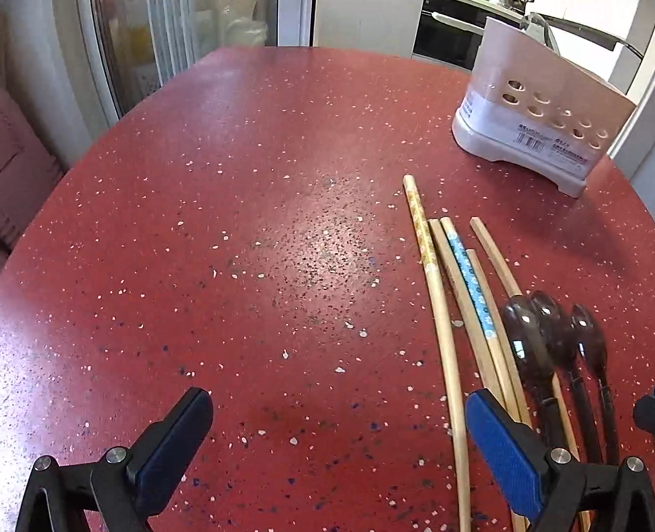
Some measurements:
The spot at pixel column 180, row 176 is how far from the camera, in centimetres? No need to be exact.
21 centimetres.

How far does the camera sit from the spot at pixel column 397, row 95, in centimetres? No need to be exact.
32 centimetres.

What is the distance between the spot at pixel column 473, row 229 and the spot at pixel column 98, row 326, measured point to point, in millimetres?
238 millimetres.

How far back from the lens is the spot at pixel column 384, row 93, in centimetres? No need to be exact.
32 centimetres.

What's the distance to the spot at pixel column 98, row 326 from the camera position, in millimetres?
134 millimetres.

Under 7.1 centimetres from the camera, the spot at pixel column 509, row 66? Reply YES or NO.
NO.

